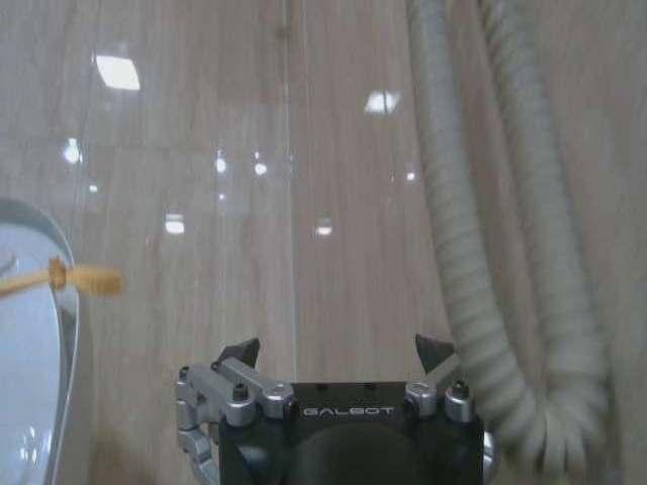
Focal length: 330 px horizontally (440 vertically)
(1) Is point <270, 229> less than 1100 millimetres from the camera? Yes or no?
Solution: yes
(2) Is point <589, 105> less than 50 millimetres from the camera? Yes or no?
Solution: no
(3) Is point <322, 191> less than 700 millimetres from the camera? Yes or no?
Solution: yes
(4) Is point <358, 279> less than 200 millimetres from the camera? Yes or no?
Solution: no
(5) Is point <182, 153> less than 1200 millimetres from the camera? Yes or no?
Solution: yes
